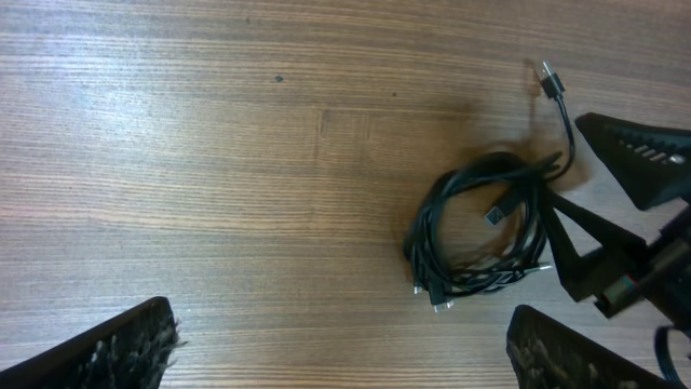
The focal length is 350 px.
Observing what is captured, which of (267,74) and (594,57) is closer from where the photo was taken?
(267,74)

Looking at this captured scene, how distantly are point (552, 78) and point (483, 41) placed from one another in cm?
6.7

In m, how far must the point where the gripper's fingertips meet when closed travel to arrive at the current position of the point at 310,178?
0.19

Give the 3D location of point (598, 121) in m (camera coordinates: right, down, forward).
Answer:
(0.163, -0.048, 0.224)

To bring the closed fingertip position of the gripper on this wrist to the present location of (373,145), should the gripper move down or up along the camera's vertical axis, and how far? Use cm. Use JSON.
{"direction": "up", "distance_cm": 7.3}

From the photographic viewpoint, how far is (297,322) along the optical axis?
0.30m

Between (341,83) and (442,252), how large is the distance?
6.45 inches

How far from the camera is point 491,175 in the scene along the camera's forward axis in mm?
282

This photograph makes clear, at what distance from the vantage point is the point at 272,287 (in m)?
0.29

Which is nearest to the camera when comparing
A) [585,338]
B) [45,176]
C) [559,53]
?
[585,338]

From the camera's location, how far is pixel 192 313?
28.4cm

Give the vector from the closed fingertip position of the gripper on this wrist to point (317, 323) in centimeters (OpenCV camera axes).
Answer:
(-2.3, 7.7, 20.7)

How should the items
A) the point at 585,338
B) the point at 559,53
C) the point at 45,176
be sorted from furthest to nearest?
the point at 559,53, the point at 45,176, the point at 585,338

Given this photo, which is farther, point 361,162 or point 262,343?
point 262,343

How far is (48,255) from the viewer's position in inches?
10.17

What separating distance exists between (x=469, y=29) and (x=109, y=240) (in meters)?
0.32

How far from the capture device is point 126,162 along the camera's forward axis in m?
0.25

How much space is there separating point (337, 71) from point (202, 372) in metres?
0.27

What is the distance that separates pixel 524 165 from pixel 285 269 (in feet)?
0.71

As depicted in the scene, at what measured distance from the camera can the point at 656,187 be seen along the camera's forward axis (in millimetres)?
177

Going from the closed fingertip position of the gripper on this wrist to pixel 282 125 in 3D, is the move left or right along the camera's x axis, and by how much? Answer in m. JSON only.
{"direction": "left", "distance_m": 0.047}

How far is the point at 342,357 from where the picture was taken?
1.027 ft

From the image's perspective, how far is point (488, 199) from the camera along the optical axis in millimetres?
299

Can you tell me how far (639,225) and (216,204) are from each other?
38.3 centimetres

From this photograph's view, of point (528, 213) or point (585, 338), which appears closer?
point (585, 338)

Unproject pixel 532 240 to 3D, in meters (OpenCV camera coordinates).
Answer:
(0.164, 0.040, 0.307)

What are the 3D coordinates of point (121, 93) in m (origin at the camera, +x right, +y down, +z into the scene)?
(-0.157, -0.071, 0.242)
